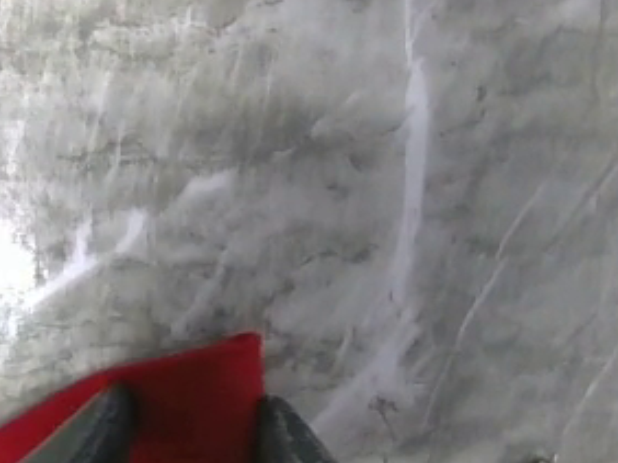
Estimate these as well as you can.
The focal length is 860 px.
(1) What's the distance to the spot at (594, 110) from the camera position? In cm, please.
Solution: 14.3 cm
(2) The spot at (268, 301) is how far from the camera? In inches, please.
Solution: 5.8 in
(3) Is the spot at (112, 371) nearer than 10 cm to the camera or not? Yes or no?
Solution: No
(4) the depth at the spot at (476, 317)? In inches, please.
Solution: 6.0 in
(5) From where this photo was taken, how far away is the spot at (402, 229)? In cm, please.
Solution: 14.5 cm
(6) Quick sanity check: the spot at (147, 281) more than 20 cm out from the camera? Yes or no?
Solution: No
